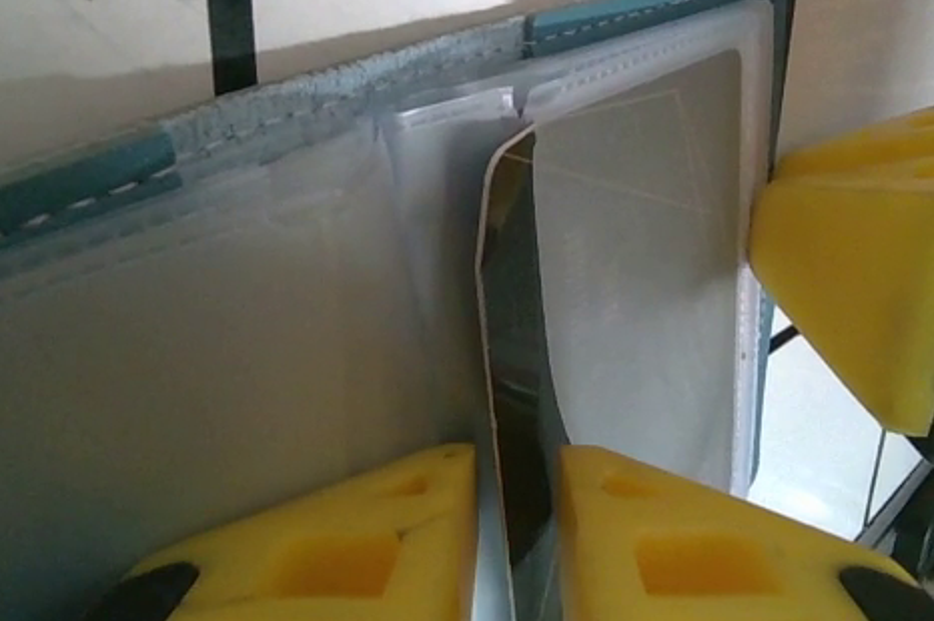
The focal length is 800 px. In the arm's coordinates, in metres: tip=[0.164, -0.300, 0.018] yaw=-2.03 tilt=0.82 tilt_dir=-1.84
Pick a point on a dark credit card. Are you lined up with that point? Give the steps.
Dark credit card: pixel (506, 347)
Going straight down, the gripper lands at: (515, 480)
Offset right in the image ≈ 0.001 m
Offset up in the image ≈ 0.016 m
Image right, in the arm's axes = (cos(yaw), sin(yaw)) = (cos(-2.03), sin(-2.03)) = (-0.443, -0.896)
Image up, in the arm's axes = (-sin(yaw), cos(yaw)) = (0.896, -0.443)
Move = offset right · image right + offset up · image up = 0.001 · (-0.443, -0.896) + 0.016 · (0.896, -0.443) = (0.014, -0.008) m
Target = tip + move = (0.164, -0.300) + (0.014, -0.008) = (0.178, -0.308) m
Length of the move = √(0.014² + (-0.008)²) = 0.016 m
Lined up (within 0.02 m)? 0.016 < 0.02, so yes
